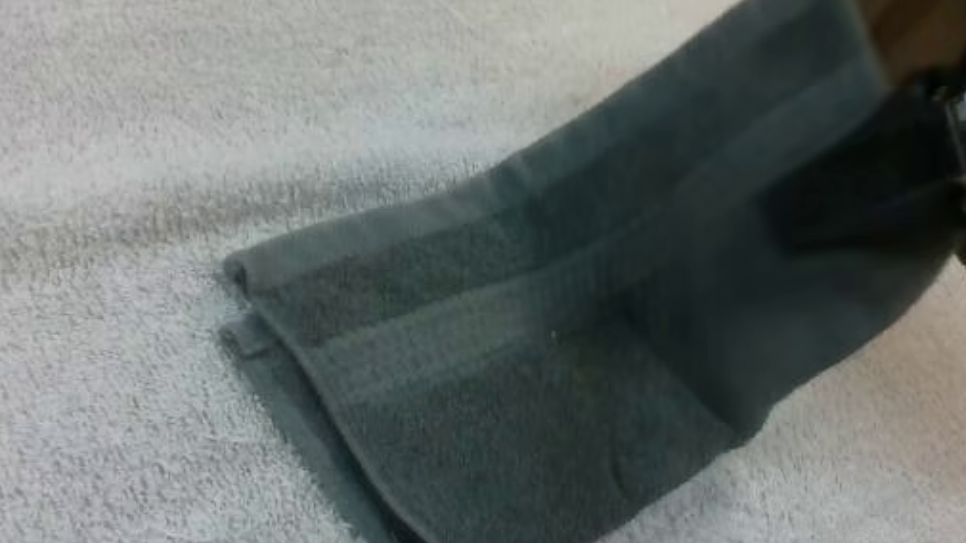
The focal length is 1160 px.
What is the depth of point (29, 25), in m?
0.381
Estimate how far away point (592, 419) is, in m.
0.423
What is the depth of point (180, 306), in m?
0.369
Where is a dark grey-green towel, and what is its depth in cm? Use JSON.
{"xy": [502, 360], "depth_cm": 41.1}
